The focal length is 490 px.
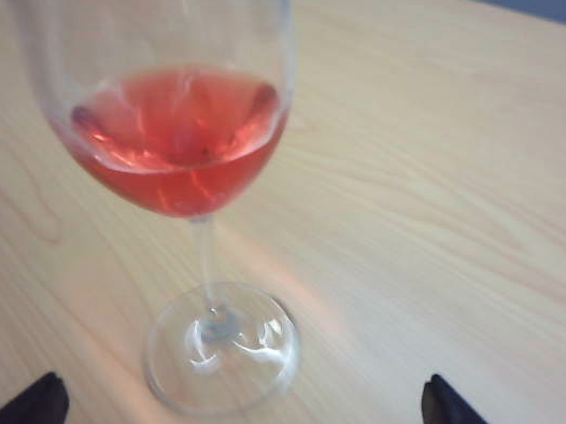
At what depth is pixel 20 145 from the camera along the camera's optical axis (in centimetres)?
40.4

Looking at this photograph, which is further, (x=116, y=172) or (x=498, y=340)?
(x=498, y=340)

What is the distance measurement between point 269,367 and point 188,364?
0.041 metres

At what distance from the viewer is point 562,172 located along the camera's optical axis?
362 mm

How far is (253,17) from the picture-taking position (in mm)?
601

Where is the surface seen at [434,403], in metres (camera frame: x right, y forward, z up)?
(0.030, 0.097, -0.037)

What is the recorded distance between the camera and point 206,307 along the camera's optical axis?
0.902 feet

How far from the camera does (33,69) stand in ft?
1.648

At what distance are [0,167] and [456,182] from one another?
0.346 meters

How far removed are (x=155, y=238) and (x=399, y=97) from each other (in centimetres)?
26.6

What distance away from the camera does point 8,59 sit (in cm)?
53.4

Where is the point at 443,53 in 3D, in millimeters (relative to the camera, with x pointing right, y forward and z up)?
(175, 527, 173)

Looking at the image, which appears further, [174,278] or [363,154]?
[363,154]

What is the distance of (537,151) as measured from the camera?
0.383 meters

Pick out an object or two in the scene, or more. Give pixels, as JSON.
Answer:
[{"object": "tall clear stemmed goblet", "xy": [173, 128]}]

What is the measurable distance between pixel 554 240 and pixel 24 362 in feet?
1.026

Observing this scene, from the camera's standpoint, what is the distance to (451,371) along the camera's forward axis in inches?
9.48

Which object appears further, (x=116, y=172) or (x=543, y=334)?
(x=543, y=334)
